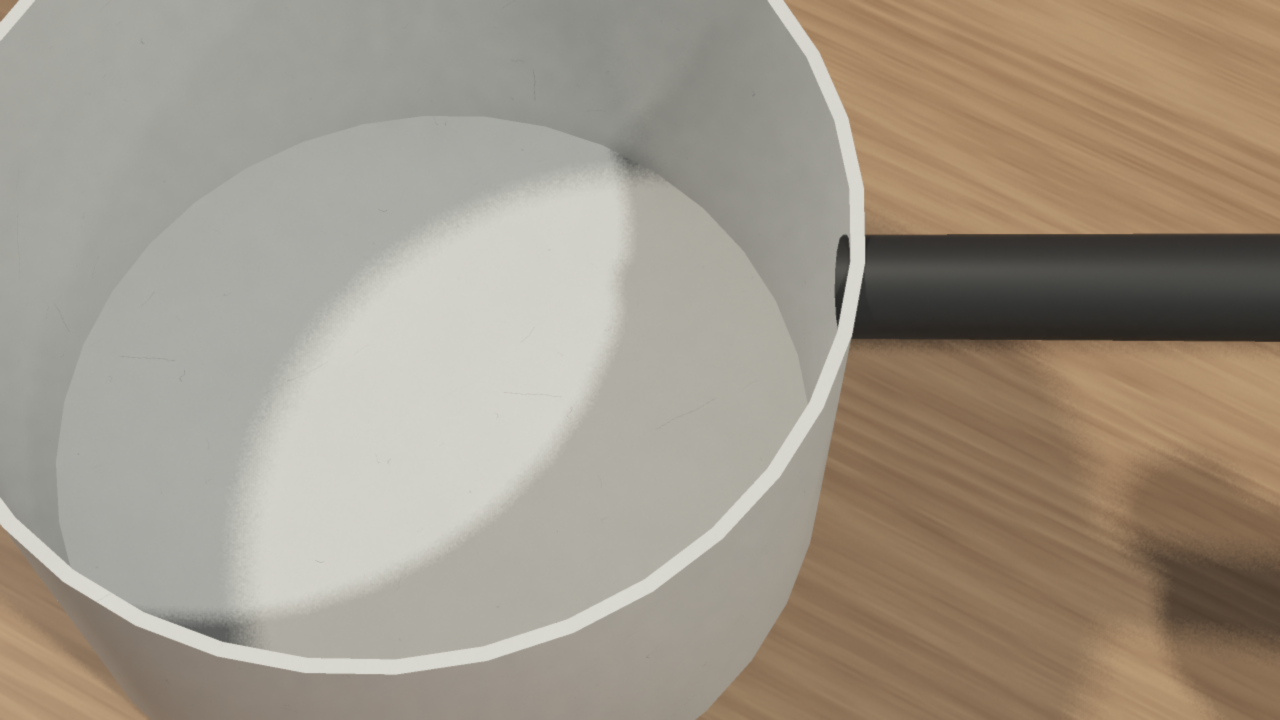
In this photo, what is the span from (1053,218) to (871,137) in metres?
0.053

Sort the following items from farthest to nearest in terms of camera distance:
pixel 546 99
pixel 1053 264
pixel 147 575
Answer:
pixel 546 99 → pixel 147 575 → pixel 1053 264

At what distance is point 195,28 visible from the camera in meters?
0.589

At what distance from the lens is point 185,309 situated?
24.74 inches

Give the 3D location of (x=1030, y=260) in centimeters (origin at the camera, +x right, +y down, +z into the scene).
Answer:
(7.9, -2.0, 49.9)

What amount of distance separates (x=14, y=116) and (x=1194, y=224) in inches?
11.78

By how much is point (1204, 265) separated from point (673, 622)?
129 millimetres

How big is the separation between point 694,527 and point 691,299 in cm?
6.3

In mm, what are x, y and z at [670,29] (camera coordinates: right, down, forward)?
(7, -78, 582)

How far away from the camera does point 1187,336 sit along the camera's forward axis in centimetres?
49.7

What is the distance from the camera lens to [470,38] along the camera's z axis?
0.621 m

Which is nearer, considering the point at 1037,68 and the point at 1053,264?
the point at 1053,264

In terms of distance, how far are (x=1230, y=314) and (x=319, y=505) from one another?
0.232 m

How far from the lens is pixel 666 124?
62.0 cm

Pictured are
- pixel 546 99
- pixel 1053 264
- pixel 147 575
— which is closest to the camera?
pixel 1053 264

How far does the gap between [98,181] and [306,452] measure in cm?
8.4

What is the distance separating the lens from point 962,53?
66.4 cm

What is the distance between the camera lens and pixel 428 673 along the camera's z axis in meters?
0.470

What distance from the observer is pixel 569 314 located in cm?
62.6

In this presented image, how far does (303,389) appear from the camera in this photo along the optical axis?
2.027 feet

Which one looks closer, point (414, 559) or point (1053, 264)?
point (1053, 264)

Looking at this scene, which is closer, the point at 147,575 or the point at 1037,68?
the point at 147,575

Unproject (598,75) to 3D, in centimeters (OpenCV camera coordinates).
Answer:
(-1.0, -7.2, 62.0)
